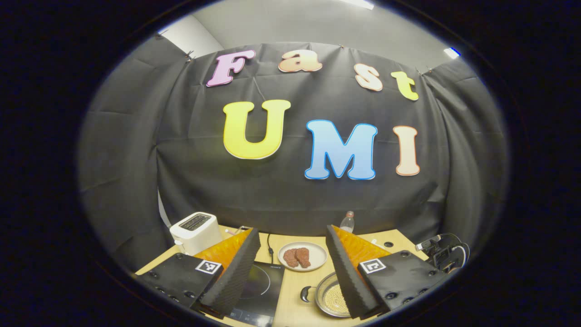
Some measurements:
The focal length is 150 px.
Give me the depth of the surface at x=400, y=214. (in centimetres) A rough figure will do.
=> 63 cm
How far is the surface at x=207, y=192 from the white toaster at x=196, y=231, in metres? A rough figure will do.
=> 0.33 m
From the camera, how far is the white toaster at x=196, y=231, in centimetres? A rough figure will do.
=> 41 cm
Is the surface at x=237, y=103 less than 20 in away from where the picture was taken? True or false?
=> false
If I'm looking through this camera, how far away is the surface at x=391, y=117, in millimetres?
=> 605 mm
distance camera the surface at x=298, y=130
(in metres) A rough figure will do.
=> 0.66 m
